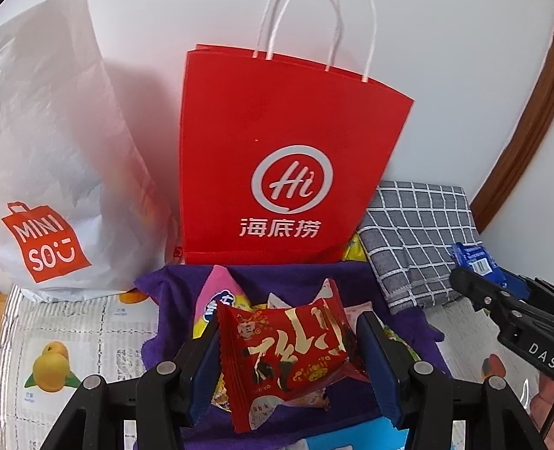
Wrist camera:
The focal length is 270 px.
The z-distance from the camera to the spot at column 295, row 436 is 18.1 centimetres.
From the lens, the spot at column 356, row 54 is about 28.9 centimetres away.
Measured in 3D, the distance from the spot at column 265, row 188 to the spot at column 373, row 287 is 21.6 centimetres.
The distance between the lens and the spot at column 145, row 133 is 29.7 centimetres.
The distance of the spot at column 295, row 436 from the spot at column 356, row 54 is about 43.6 centimetres.
The spot at column 373, row 287 appears at a camera distance of 36.0 centimetres.
Of the spot at column 314, row 53 and the spot at column 485, row 262, the one in front from the camera's view is the spot at column 485, row 262.
